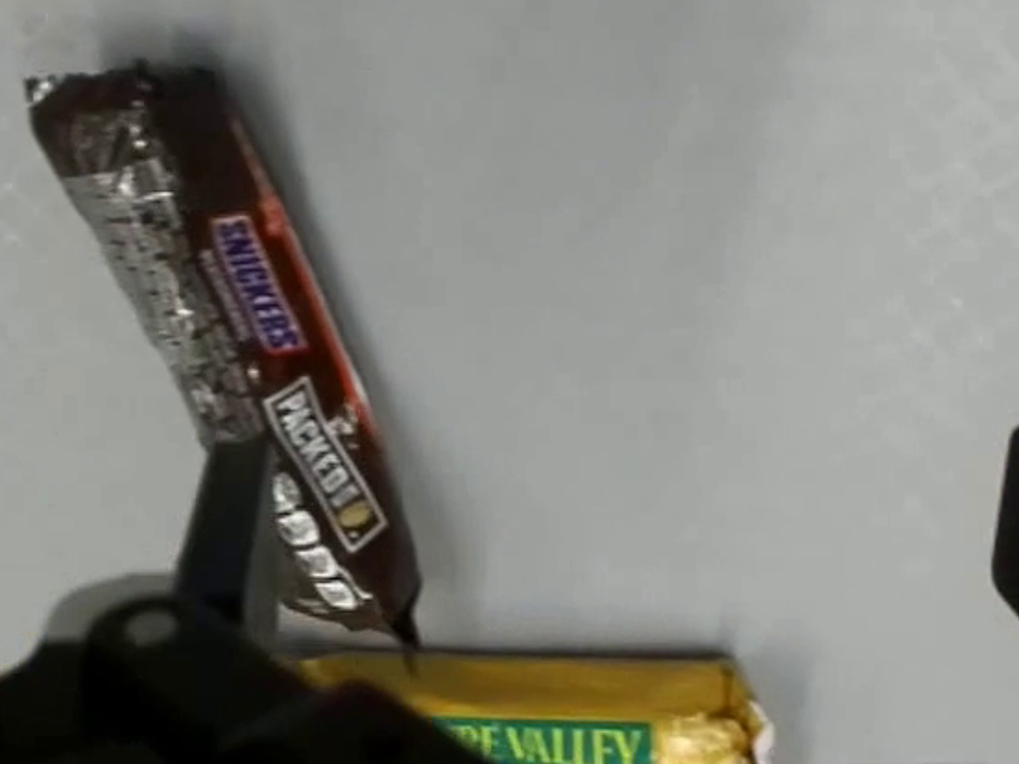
Going by the photo, to move the grey tray at 877,58 to where the gold nature valley packet is, would you go right or left? -> Left.
relative to the grey tray at 877,58, is the brown wrapper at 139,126 left or right in the picture? -> Left.
From the brown wrapper, which vertical direction in the image leads to the gold nature valley packet? Say up or down. -> Down.
Would a finger opening of 20mm be too small for the brown wrapper? -> Yes.
To head to the grey tray at 877,58, should the gold nature valley packet move down or up in the image? -> Up.
